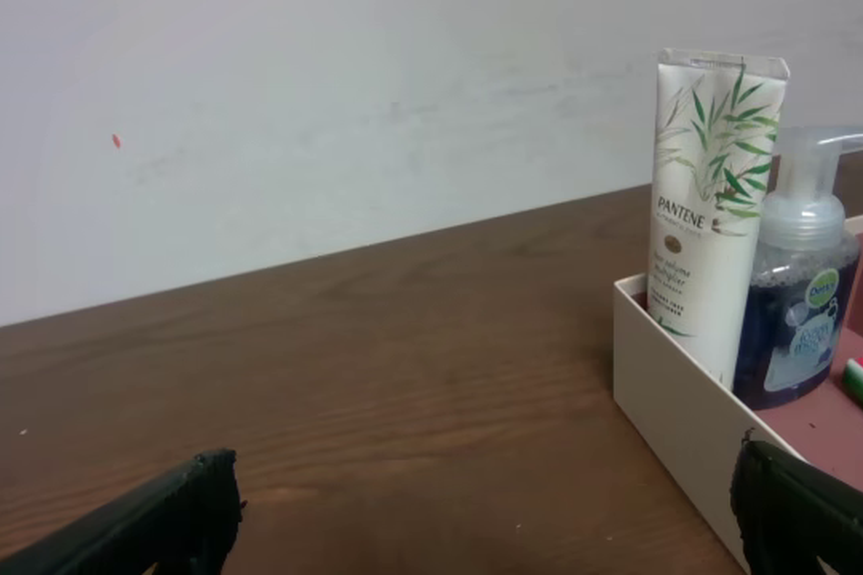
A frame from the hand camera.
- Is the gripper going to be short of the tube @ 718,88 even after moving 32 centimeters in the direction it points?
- No
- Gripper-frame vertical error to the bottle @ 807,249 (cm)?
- The gripper should go 2.9 centimeters down.
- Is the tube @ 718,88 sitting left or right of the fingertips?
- The tube @ 718,88? right.
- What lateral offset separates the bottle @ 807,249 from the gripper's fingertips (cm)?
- That's 17.5 centimeters to the right.
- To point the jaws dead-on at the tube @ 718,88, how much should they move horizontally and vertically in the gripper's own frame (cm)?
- Move 10.3 centimeters to the right and 5.2 centimeters up.
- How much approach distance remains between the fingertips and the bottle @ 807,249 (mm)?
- Something like 183 millimeters.
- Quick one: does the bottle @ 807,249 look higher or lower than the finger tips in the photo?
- In the photo, the bottle @ 807,249 appears higher than the finger tips.
